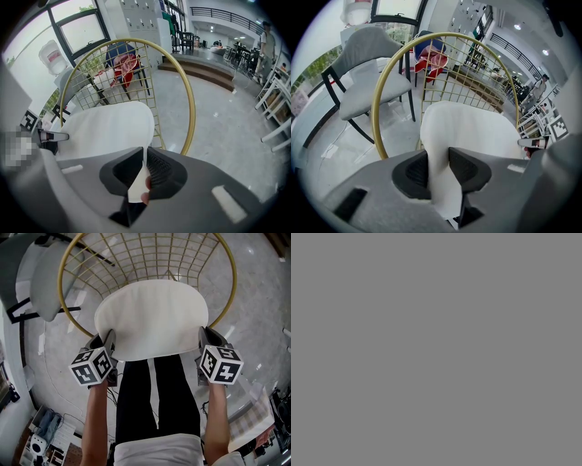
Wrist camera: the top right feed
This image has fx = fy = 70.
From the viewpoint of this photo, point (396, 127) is 614 mm away.
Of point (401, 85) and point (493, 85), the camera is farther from point (493, 85).
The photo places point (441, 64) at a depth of 672 mm.
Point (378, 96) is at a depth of 81 mm.
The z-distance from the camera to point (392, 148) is 498 mm.
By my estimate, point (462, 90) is 1392 mm from the camera.
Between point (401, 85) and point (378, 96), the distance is 300 mm.
